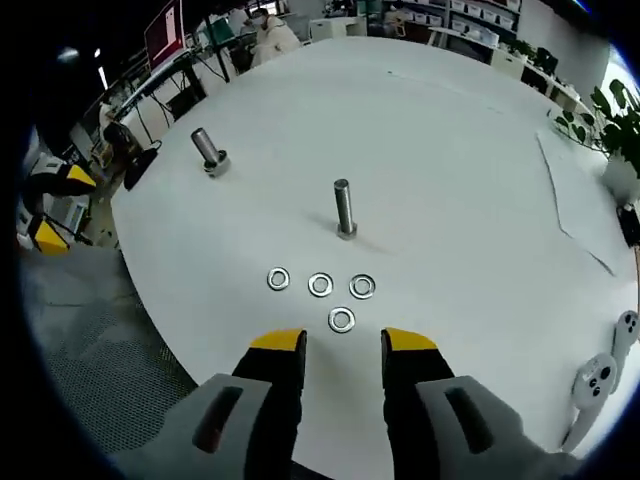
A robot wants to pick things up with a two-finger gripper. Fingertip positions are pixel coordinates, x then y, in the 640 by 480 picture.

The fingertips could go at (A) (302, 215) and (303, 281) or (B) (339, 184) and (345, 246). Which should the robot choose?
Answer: B

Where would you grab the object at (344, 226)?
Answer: [[307, 218], [382, 206]]

